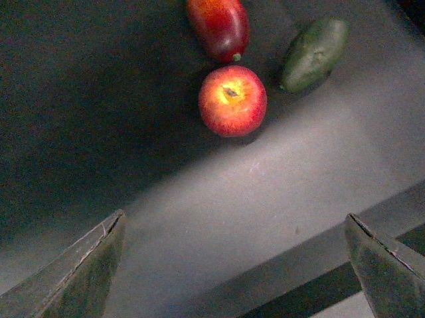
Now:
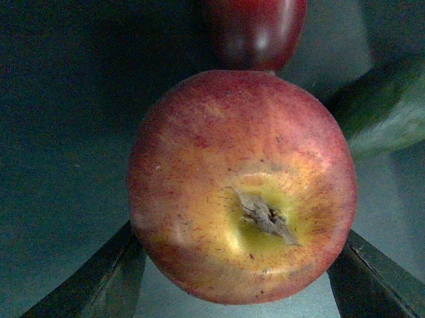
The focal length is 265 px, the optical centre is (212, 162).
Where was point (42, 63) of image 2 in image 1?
[113, 84]
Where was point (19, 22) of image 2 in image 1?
[99, 67]
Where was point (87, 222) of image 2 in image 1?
[151, 164]
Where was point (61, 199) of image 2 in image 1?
[134, 154]
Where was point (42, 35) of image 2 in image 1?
[111, 70]
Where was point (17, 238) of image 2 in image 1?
[114, 180]
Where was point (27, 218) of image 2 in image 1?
[118, 168]
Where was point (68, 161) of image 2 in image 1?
[134, 132]
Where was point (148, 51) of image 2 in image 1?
[167, 63]
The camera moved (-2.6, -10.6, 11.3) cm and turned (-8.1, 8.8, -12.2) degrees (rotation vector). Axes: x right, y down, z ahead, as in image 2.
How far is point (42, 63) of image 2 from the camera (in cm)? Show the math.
Same point in image 1: (113, 84)
Lens distortion: small
Without the rotation = (113, 84) rotated by (8.1, -8.8, 12.2) degrees = (82, 7)
Shift in y = 7 − 63 = -56 px
Pixels from centre = 7 − 162 = -155 px
Depth = (focal length × move down − pixels from centre × move ahead) ÷ shift = (265 × (-10.6) − (-155) × 11.3) ÷ (-56) = (-2809 − (-1751.5)) ÷ (-56) = -1057.5 ÷ (-56) = 18.9 cm
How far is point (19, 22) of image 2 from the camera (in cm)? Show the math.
Same point in image 1: (99, 67)
Lens distortion: small
Without the rotation = (99, 67) rotated by (8.1, -8.8, 12.2) degrees = (68, -18)
Shift in x = 68 − 19 = 49 px
Pixels from centre = 68 − 212 = -144 px
Depth = (focal length × move right − pixels from centre × move ahead) ÷ shift = (265 × (-2.6) − (-144) × 11.3) ÷ 49 = (-689 − (-1627.2)) ÷ 49 = 938.2 ÷ 49 = 19.1 cm
